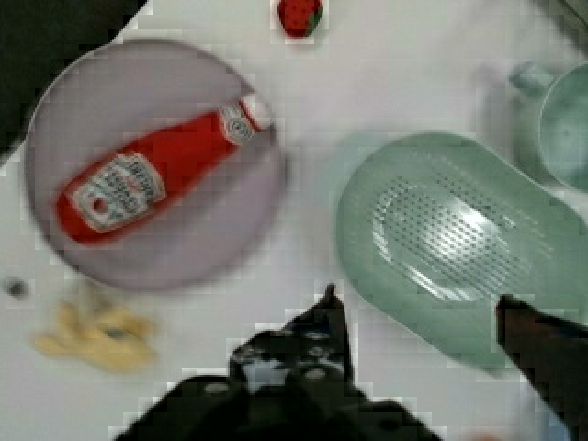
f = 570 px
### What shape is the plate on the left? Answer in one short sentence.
The plate is round.

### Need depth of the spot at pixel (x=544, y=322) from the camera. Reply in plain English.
The z-distance from the camera to the spot at pixel (x=544, y=322) is 15.2 cm.

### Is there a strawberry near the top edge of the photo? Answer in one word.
Yes

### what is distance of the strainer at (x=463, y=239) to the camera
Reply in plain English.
Measured from the camera, the strainer at (x=463, y=239) is 54.5 cm away.

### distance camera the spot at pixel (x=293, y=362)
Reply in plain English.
The camera is separated from the spot at pixel (x=293, y=362) by 11.5 cm.

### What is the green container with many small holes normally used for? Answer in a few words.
Draining or rinsing food

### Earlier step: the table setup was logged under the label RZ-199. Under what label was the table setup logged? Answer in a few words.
RZ-199

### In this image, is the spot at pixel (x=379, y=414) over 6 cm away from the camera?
yes

